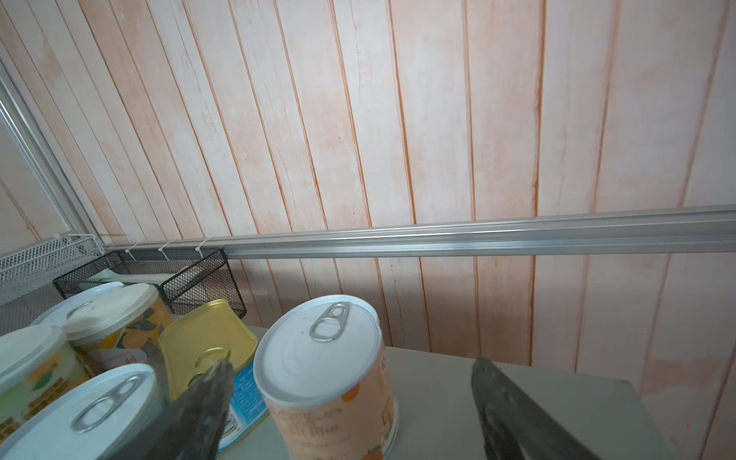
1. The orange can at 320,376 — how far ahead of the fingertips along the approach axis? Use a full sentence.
To be level with the orange can at 320,376, the gripper must still advance 2.1 centimeters.
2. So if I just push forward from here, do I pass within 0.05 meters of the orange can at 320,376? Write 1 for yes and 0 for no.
1
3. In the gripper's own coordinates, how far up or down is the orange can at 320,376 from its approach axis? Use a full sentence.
In the gripper's frame, the vertical correction needed to align with the orange can at 320,376 is 3.4 centimeters down.
